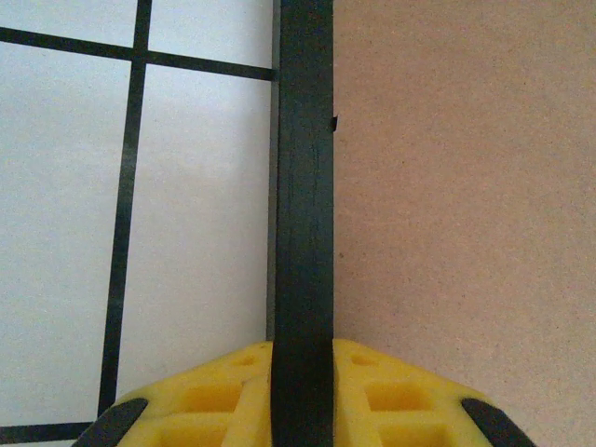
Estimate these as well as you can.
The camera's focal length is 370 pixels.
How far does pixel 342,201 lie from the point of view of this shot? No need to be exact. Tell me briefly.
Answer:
Estimated at 11 centimeters.
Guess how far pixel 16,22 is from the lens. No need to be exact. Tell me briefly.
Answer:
Approximately 10 centimeters.
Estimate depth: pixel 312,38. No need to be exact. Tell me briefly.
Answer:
Pixel 312,38 sits about 10 centimeters away.
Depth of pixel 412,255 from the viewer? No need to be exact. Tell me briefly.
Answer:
12 centimeters.
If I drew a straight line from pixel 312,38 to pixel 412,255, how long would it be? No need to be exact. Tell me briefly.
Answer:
Somewhere around 7 centimeters.
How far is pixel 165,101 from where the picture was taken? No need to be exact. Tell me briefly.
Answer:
Around 10 centimeters.
